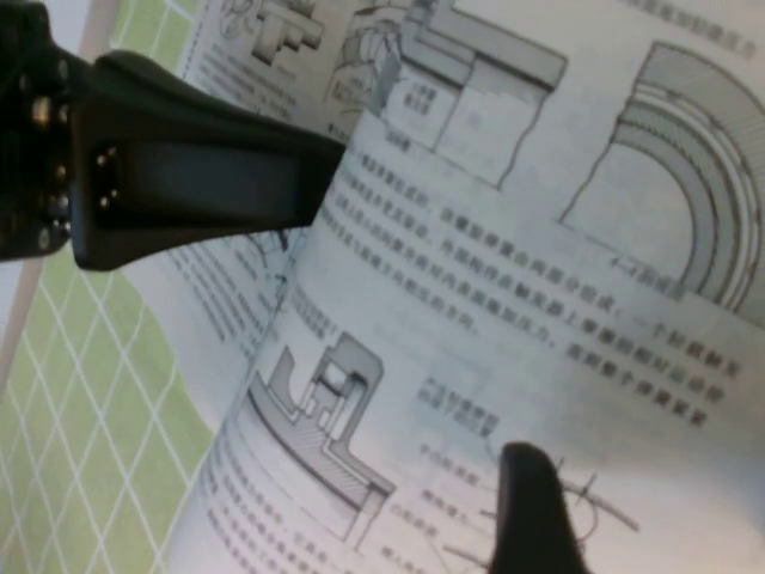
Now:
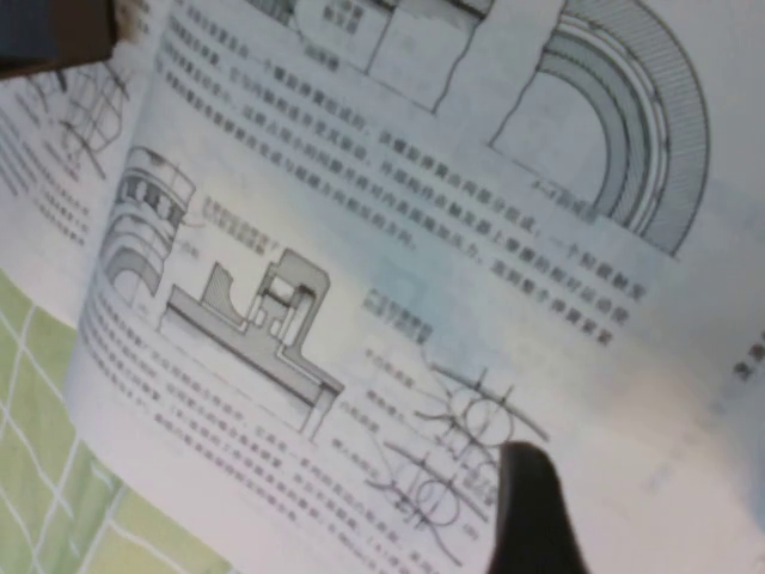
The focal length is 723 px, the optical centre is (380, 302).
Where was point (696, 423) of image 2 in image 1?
out of view
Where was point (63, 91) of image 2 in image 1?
[288, 251]
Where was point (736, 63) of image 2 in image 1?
out of view
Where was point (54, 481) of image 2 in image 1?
out of view
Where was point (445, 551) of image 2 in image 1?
out of view
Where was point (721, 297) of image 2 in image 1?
out of view
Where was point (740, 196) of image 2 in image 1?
out of view
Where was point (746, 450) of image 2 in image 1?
out of view
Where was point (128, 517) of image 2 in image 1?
out of view
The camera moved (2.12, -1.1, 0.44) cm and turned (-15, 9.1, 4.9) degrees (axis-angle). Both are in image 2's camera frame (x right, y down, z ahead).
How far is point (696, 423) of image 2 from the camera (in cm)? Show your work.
Same point in image 1: out of view, so can't triangulate
Depth by eye ≈ 13.4 cm
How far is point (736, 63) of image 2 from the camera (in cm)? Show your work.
Same point in image 1: out of view, so can't triangulate
Depth by eye ≈ 12.0 cm
